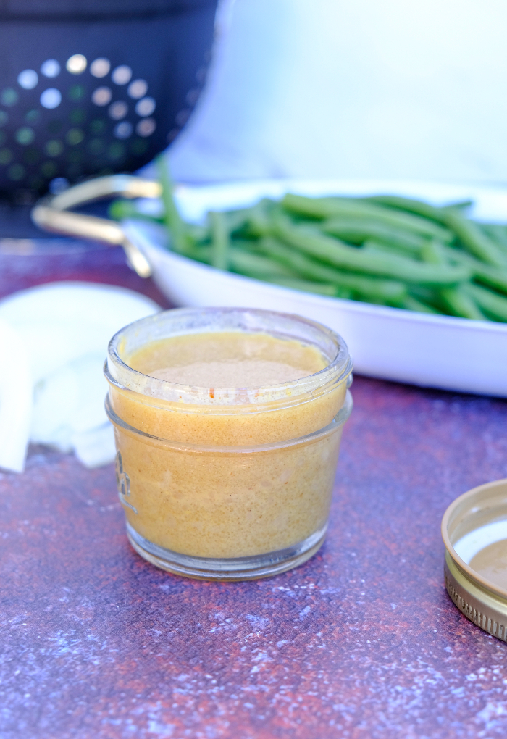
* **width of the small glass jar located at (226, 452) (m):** 0.074
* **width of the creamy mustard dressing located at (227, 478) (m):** 0.060
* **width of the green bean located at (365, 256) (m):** 0.008
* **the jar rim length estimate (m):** 0.070
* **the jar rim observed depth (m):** 0.367
